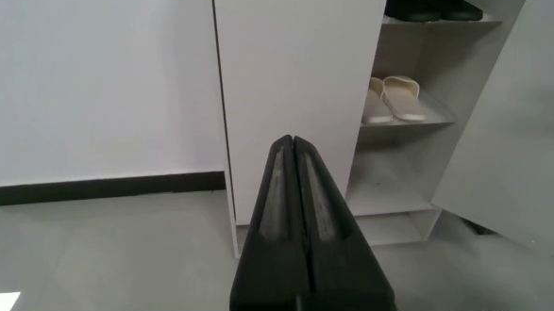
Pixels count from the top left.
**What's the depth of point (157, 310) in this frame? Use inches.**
Roughly 26.6 inches from the viewpoint.

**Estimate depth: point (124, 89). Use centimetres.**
Approximately 74.0 centimetres.

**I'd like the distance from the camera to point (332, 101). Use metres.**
About 0.583 metres from the camera.

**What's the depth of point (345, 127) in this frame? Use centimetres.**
Roughly 62.2 centimetres.

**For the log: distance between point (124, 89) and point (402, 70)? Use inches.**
27.9 inches or so.

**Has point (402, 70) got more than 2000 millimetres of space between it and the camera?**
No.

